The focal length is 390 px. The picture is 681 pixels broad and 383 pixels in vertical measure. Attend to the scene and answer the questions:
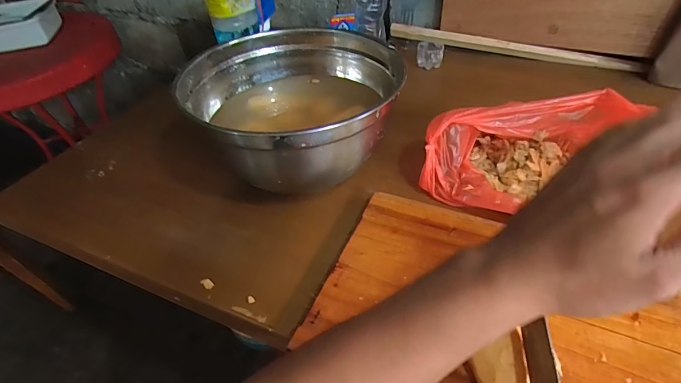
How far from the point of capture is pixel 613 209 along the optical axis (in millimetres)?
220

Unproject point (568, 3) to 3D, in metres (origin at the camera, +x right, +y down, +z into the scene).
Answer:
(0.474, -0.390, 0.813)

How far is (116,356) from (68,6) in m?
1.453

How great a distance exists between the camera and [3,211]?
2.063 ft

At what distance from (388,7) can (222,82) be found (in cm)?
56.3

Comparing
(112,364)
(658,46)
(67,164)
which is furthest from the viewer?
(112,364)

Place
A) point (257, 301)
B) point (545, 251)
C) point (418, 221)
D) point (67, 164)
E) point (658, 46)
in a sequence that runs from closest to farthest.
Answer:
point (545, 251) → point (257, 301) → point (418, 221) → point (67, 164) → point (658, 46)

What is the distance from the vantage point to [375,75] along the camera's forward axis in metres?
0.577

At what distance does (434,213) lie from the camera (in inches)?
20.49

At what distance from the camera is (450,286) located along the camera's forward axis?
25.3cm

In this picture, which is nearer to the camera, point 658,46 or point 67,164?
point 67,164

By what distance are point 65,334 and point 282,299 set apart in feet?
4.402

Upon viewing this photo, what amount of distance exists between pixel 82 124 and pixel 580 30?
6.545 feet

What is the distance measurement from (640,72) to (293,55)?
721mm

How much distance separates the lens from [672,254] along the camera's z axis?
203 mm

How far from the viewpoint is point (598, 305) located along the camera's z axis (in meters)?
0.219

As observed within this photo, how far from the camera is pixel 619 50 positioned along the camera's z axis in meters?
0.814

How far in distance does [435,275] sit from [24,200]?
27.50 inches

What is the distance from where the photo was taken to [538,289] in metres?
0.229

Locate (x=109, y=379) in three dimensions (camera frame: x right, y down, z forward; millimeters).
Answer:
(-801, 652, 1359)

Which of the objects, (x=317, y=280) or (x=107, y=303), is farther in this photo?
(x=107, y=303)

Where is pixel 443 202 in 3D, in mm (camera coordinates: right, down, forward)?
(149, 16, 564)
